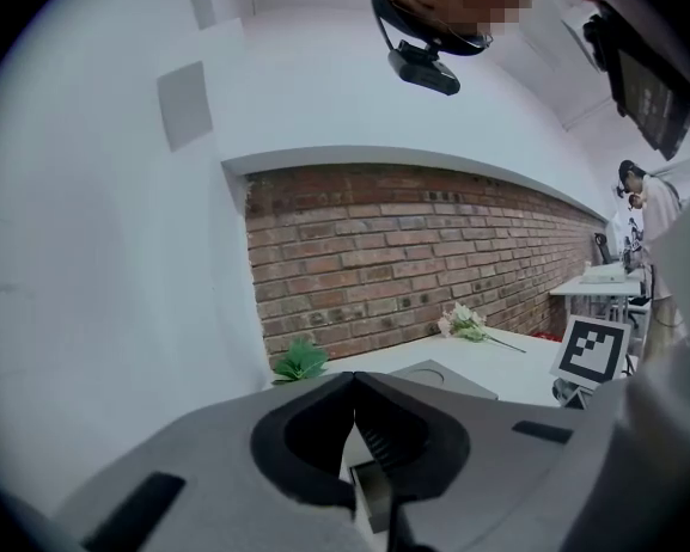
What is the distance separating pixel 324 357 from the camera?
473 millimetres

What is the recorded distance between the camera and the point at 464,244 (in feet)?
2.276

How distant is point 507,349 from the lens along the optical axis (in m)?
0.373

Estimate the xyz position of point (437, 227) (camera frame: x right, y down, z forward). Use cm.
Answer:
(37.7, -20.3, 67.9)

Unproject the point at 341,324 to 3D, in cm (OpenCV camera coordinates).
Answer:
(-1.3, 16.3, 58.9)

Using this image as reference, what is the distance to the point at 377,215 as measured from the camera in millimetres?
644

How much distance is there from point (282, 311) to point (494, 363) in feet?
2.055

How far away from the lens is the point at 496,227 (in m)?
0.740

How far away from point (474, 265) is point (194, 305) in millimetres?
961

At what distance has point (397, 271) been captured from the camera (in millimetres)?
636

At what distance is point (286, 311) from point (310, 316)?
80 millimetres

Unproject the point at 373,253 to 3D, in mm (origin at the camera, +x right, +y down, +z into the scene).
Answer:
(101, -79, 629)

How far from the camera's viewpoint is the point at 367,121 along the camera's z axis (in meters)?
0.500

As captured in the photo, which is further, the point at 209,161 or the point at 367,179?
the point at 367,179

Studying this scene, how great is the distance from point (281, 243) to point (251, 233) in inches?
4.39

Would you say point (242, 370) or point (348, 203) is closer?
point (242, 370)

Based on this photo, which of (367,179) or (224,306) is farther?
(367,179)

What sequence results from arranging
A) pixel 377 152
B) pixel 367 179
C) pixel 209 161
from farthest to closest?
1. pixel 367 179
2. pixel 377 152
3. pixel 209 161

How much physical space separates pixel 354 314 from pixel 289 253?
0.978 ft

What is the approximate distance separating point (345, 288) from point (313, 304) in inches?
4.55

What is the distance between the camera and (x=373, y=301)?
2.009 ft

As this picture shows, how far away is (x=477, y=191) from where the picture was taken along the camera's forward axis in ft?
2.426

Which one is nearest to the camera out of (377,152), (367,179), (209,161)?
(209,161)
